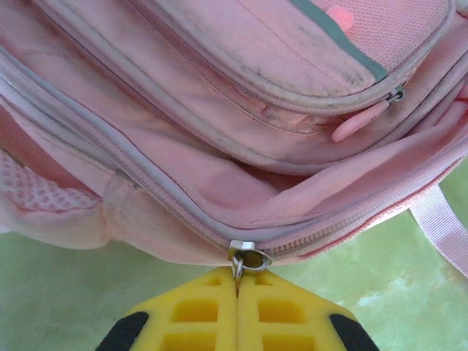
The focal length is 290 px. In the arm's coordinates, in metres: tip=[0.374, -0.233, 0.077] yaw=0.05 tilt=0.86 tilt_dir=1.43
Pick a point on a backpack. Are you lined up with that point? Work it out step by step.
Backpack: at (194, 131)
Where the gripper would land if it went straight down: (237, 265)
Error right in the picture: about -0.016 m
Error up in the picture: about 0.051 m
Picture right, in the arm's axes = (cos(yaw), sin(yaw)) = (cos(0.05), sin(0.05)) = (0.999, 0.050)
Picture up, in the arm's axes = (-sin(yaw), cos(yaw)) = (-0.050, 0.999)
Move = error right * picture right + error up * picture up = -0.016 * (0.999, 0.050) + 0.051 * (-0.050, 0.999) = (-0.019, 0.050) m
Target = tip + move = (0.374, -0.233) + (-0.019, 0.050) = (0.355, -0.183) m
Length of the move = sqrt((-0.019)^2 + 0.050^2) = 0.053 m
Lined up (within 0.02 m)? 0.053 >= 0.02, so no
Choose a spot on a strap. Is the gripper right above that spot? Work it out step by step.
Strap: at (433, 213)
Where the gripper would land if it went straight down: (237, 265)
Error right in the picture: about 0.142 m
Error up in the picture: about 0.035 m
Picture right, in the arm's axes = (cos(yaw), sin(yaw)) = (cos(0.05), sin(0.05)) = (0.999, 0.050)
Picture up, in the arm's axes = (-sin(yaw), cos(yaw)) = (-0.050, 0.999)
Move = error right * picture right + error up * picture up = 0.142 * (0.999, 0.050) + 0.035 * (-0.050, 0.999) = (0.140, 0.042) m
Target = tip + move = (0.374, -0.233) + (0.140, 0.042) = (0.514, -0.191) m
Length of the move = sqrt(0.140^2 + 0.042^2) = 0.146 m
Lined up (within 0.02 m)? 0.146 >= 0.02, so no
